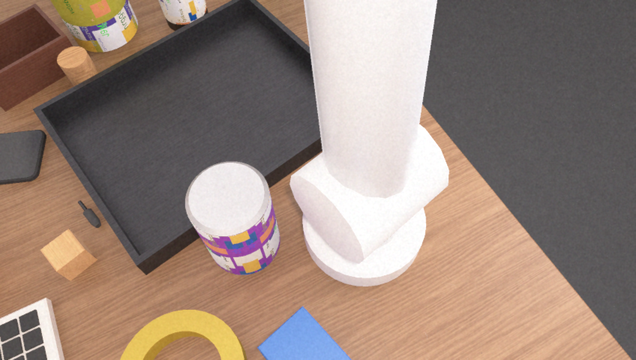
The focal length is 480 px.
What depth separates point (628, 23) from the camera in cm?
186.3

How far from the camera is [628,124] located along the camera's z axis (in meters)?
1.631

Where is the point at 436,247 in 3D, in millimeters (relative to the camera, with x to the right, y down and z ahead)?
(125, 71, 507)

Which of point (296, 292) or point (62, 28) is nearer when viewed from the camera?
point (296, 292)

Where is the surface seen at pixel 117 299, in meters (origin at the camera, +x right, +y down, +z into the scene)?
(-0.203, 0.121, 0.488)

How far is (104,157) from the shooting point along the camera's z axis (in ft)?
1.868

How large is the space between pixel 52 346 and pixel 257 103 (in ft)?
1.121

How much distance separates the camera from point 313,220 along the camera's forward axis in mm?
444

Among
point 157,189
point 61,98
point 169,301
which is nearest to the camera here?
point 169,301

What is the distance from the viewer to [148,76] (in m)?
0.631

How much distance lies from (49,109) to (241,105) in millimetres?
230

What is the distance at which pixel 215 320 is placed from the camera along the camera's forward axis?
451 mm

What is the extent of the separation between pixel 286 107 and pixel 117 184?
219 mm

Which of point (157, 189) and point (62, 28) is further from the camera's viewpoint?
point (62, 28)

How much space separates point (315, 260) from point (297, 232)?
0.042 meters

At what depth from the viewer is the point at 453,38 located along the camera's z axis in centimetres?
184.8

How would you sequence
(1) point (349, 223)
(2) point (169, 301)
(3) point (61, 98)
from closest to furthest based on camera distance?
(1) point (349, 223), (2) point (169, 301), (3) point (61, 98)

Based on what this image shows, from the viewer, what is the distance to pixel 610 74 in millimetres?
1741

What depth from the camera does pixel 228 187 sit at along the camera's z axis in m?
0.423

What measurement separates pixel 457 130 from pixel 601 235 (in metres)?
0.541

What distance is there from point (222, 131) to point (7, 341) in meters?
0.305

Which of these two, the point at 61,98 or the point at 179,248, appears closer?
the point at 179,248

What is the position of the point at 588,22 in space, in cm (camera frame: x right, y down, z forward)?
(105.0, -61.0, 187.1)
